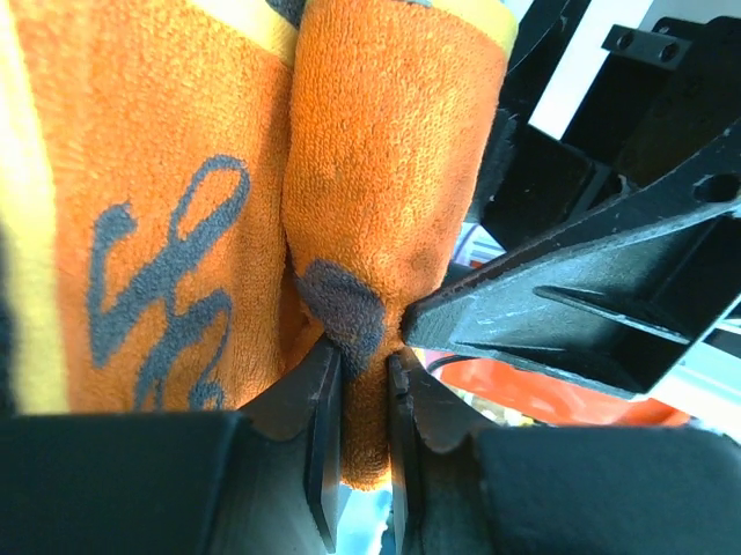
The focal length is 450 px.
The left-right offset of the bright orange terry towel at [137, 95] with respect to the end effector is 1.4 in left.
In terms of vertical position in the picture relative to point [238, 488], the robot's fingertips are further up.
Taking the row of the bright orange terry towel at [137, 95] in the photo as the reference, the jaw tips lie below it.
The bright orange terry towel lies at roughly 2.9 in from the camera.
